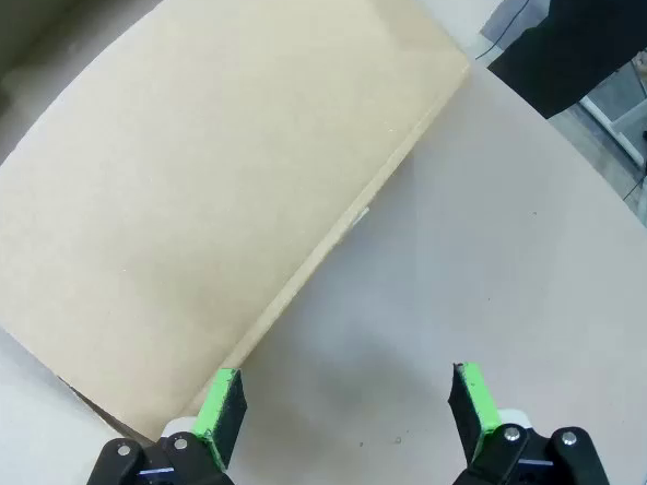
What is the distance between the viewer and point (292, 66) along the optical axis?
0.500 ft

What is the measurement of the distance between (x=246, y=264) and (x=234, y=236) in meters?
0.01

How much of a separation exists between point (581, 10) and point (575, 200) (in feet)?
1.78

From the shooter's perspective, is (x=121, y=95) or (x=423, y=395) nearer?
(x=121, y=95)

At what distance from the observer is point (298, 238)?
157mm

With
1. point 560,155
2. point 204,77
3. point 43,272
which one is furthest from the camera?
point 560,155

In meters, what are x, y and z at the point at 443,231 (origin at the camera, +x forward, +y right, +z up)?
(0.285, 0.089, 0.009)

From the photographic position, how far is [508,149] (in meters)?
0.31

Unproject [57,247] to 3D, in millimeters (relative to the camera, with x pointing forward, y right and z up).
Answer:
(118, -95, -1)

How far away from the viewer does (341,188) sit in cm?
16.3

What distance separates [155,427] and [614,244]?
15.49 inches

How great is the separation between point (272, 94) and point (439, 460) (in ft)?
0.85

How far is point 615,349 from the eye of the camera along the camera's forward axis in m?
0.28

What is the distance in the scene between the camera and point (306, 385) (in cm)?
24.9

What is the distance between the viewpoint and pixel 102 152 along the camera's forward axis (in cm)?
12.4

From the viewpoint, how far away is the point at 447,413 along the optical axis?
25.6 centimetres

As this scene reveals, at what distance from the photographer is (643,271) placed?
30.5cm

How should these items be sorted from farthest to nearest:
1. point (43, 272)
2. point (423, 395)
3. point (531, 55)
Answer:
point (531, 55)
point (423, 395)
point (43, 272)

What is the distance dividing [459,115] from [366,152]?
18.5 cm

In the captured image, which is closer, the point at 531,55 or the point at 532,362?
the point at 532,362

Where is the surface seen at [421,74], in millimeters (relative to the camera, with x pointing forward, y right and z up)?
(178, 48, 83)

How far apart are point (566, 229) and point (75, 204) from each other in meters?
0.35

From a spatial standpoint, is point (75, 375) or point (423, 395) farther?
point (423, 395)
